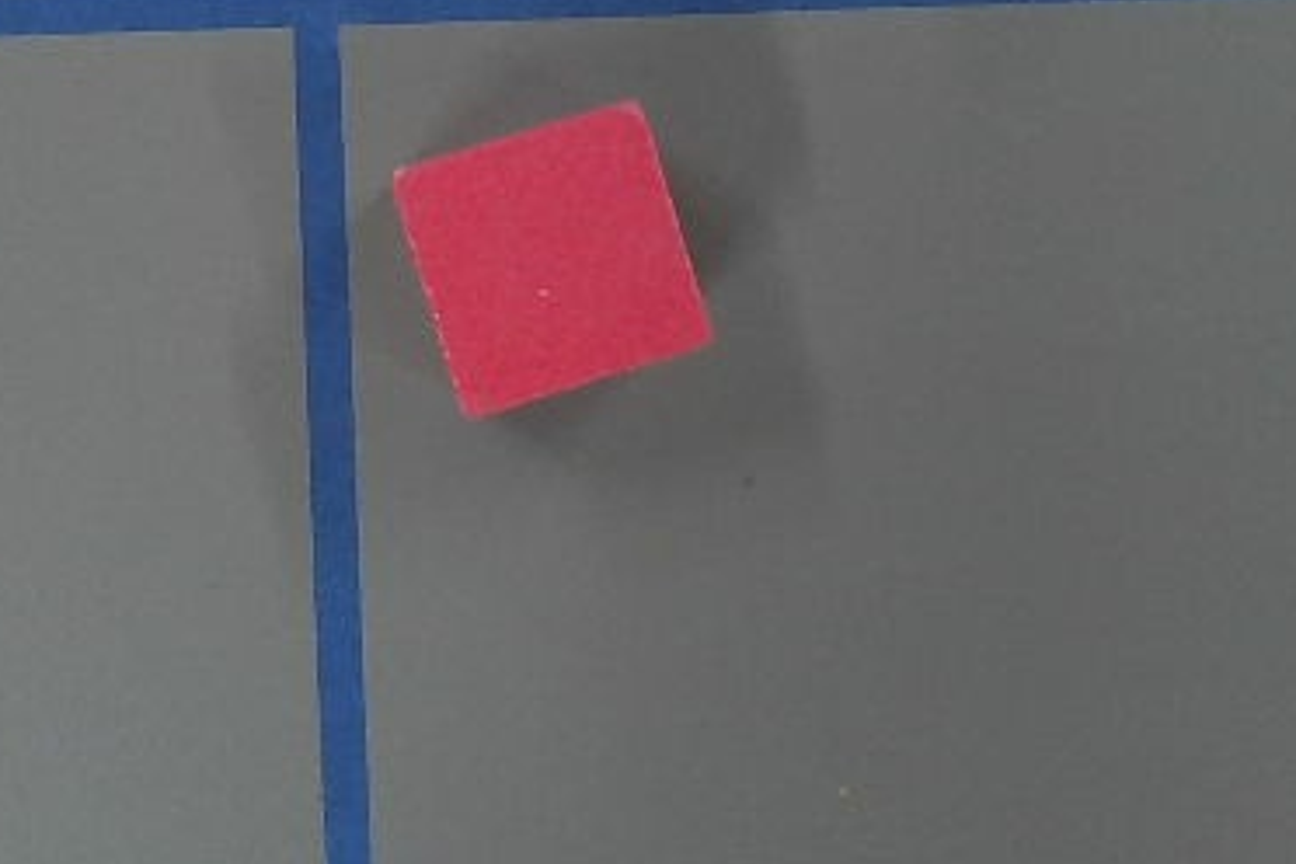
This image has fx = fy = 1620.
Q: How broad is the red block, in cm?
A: 4.8 cm
